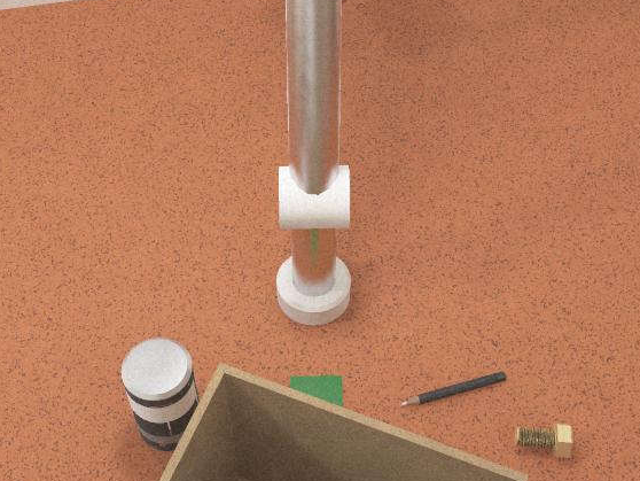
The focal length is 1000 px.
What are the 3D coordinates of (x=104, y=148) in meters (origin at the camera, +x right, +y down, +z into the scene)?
(-0.268, -0.115, 1.245)

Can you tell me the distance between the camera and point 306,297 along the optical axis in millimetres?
1079

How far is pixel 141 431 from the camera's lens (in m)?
0.992

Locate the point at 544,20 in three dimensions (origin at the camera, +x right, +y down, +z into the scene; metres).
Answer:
(0.311, -0.305, 1.386)

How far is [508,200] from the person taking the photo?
1.203 metres

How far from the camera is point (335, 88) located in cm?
88.6

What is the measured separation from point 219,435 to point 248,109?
1.758ft

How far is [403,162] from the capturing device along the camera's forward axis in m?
1.236

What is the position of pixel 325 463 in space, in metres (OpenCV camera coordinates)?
(0.005, 0.196, 0.885)

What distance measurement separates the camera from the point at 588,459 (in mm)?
1012

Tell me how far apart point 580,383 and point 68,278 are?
576 mm

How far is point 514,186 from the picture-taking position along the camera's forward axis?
3.986 ft

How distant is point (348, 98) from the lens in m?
1.298

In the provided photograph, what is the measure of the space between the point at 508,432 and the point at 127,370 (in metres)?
0.392

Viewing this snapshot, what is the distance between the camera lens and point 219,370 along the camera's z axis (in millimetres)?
820
